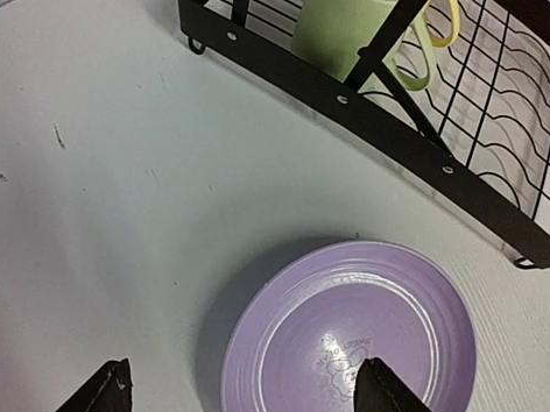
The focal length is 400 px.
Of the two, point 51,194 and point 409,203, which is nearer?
point 51,194

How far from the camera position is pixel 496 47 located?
14.80 inches

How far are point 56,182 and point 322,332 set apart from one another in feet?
0.782

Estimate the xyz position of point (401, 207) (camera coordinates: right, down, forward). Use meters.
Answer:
(0.109, 0.002, 0.330)

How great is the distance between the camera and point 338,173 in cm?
32.7

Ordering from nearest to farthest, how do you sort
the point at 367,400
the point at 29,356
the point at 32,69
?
the point at 367,400, the point at 29,356, the point at 32,69

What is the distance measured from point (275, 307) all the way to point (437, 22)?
1.085 feet

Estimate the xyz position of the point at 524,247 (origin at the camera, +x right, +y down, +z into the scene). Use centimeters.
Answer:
(22.0, 3.9, 30.1)

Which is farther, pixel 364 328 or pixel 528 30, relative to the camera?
pixel 528 30

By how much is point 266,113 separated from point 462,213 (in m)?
0.199

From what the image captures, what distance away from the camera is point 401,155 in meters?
0.299

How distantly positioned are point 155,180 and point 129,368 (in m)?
0.145

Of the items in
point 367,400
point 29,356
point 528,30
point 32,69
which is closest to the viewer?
point 367,400

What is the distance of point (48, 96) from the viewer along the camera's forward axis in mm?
303

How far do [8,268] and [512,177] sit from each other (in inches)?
18.39

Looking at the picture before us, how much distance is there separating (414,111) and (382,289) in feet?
0.429

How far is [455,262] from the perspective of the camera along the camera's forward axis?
32.7cm

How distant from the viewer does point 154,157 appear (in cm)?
30.6

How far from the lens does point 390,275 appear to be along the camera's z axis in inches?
11.21

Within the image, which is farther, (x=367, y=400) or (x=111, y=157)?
(x=111, y=157)

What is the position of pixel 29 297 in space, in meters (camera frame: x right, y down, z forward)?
(-0.192, 0.076, 0.266)

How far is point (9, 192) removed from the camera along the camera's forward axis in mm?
280

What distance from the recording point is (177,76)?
325 mm
